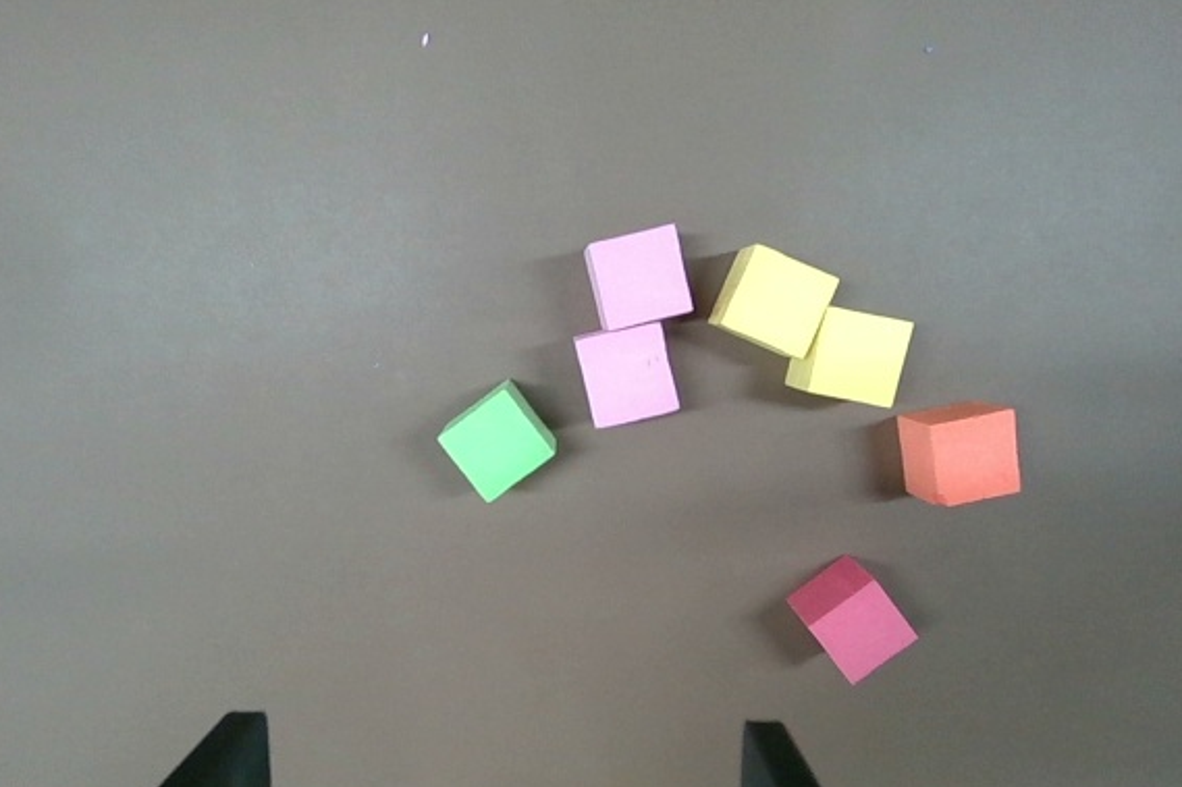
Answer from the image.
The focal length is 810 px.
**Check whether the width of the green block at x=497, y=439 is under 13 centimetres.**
Yep

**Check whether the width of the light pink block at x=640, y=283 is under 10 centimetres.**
Yep

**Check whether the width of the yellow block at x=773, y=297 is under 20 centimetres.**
Yep

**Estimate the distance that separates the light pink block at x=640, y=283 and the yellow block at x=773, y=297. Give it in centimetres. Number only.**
9.2

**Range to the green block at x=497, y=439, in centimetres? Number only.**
56.9

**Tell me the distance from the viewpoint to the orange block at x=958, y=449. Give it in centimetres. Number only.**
56.6

